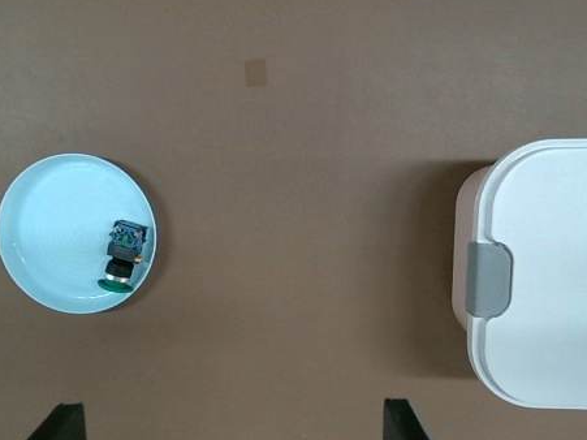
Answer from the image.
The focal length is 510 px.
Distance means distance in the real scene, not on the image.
Going straight from the spot at pixel (69,155) to the spot at pixel (332,63) covers 31 centimetres.
The distance from the camera to the spot at pixel (208,264) is 59 centimetres.
Out of the spot at pixel (582,206) and the spot at pixel (332,63), closest to the camera is the spot at pixel (582,206).
Measured in 3D, the distance from the spot at pixel (236,369) to the spot at pixel (582,206) is 40 centimetres.
Measured from the camera, the spot at pixel (165,387) is 60 centimetres away.
The camera depth at the spot at pixel (236,369) is 60 centimetres.
